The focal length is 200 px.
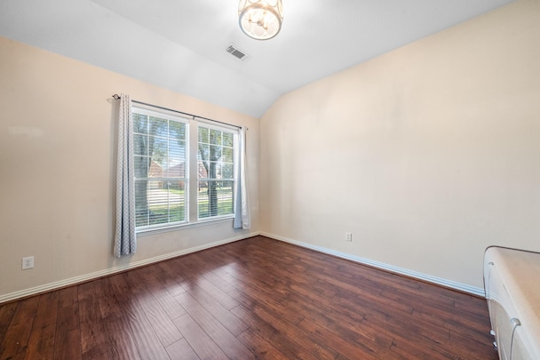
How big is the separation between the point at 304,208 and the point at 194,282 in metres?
2.03

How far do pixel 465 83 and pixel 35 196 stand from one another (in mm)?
4596

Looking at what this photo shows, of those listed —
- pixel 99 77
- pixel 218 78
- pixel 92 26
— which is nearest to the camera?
pixel 92 26

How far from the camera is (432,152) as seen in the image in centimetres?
224

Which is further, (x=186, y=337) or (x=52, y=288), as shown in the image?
(x=52, y=288)

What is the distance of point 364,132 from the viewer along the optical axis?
2749 mm

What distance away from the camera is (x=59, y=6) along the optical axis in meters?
1.79

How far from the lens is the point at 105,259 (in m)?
2.39

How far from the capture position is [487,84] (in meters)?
1.96

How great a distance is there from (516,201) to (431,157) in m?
0.76

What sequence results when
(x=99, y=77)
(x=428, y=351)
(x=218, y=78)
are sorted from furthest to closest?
(x=218, y=78), (x=99, y=77), (x=428, y=351)

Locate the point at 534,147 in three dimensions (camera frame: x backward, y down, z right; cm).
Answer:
(-177, -29, 237)

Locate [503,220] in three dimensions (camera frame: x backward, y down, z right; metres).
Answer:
(-1.90, 0.39, 2.24)

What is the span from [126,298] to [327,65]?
12.2 ft

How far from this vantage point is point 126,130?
2438 mm

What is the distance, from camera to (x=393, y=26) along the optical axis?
84.2 inches

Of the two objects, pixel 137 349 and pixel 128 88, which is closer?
pixel 137 349

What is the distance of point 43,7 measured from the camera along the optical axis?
5.80ft

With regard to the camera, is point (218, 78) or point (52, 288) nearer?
point (52, 288)

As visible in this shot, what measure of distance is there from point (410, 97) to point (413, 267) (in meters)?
2.04

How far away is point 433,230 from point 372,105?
1713mm

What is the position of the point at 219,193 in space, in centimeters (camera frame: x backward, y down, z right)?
(-367, 25, -94)

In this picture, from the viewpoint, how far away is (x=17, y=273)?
1.91m
